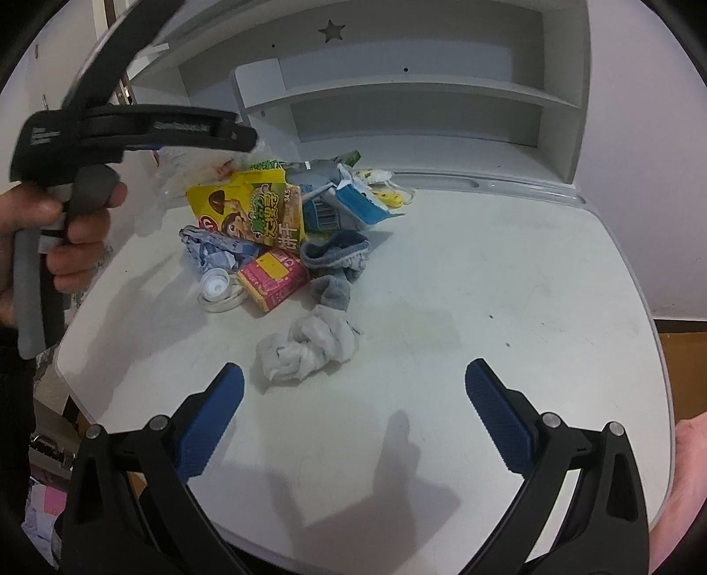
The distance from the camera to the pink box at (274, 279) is 21.5 cm.
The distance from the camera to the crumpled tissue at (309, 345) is 16.3 cm.
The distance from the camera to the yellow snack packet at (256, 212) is 21.9 cm.
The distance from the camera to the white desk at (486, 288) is 20.1 cm.
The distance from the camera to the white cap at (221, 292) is 22.1 cm.
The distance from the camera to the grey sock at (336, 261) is 19.7 cm.
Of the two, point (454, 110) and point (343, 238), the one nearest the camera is point (343, 238).
